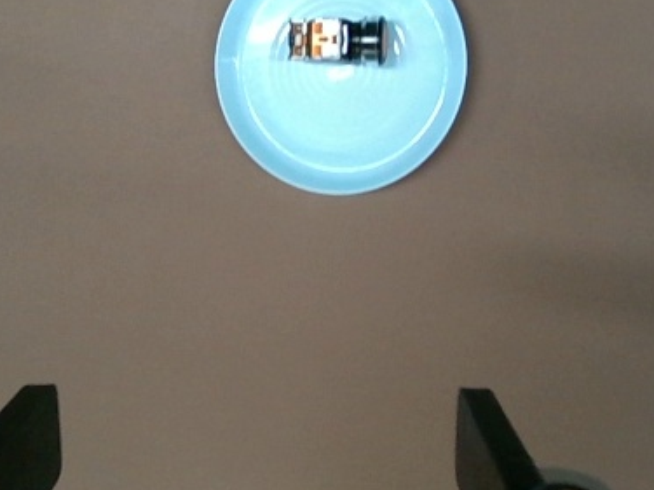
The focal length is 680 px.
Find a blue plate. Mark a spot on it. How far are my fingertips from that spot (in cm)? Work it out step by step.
Where the fingertips would meet: at (257, 425), depth: about 16.4 cm
Blue plate: at (335, 128), depth: about 50.5 cm
Ahead = object depth - fingertip depth = 50.5 - 16.4 = 34.1 cm
Right of the fingertips: about 3.7 cm
Down from the fingertips: about -9.3 cm
Straight-line distance = sqrt(ahead^2 + right^2 + down^2) = sqrt(34.1^2 + 3.7^2 + (-9.3)^2) = 35.5 cm
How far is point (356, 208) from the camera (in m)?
0.514
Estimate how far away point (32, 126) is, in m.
0.579
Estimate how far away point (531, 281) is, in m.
0.487
